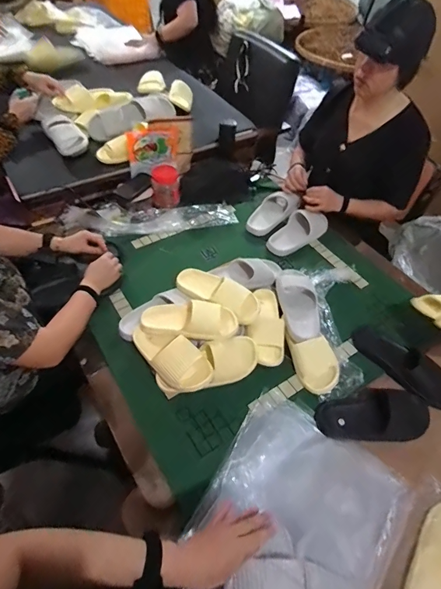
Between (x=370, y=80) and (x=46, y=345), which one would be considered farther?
(x=370, y=80)

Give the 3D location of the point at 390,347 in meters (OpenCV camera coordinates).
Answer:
(0.431, 0.134, 0.903)

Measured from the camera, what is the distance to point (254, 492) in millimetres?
689

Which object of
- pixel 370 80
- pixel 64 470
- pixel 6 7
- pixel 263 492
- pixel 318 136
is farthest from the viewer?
pixel 6 7

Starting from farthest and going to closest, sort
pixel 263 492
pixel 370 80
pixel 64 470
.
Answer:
pixel 64 470
pixel 370 80
pixel 263 492

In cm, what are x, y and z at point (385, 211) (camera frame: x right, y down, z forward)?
(54.5, -27.4, 117.4)

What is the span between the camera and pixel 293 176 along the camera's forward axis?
120.4cm

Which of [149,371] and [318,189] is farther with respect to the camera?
[318,189]

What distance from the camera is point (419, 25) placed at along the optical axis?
2.947 feet

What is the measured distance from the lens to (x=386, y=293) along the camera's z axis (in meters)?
1.021

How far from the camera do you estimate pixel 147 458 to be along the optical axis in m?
0.742

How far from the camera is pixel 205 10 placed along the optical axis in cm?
171.2

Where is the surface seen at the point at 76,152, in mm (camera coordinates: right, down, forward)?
(-470, -465, 1166)

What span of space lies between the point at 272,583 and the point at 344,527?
0.258 meters

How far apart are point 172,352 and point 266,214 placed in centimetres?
61.6

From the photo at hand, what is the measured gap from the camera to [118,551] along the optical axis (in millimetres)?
440

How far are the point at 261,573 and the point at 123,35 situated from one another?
7.237ft

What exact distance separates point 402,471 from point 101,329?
2.466ft

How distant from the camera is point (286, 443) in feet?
2.530

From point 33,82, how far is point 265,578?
5.157 ft

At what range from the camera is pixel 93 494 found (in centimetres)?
106.3

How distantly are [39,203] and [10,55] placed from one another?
95.3cm
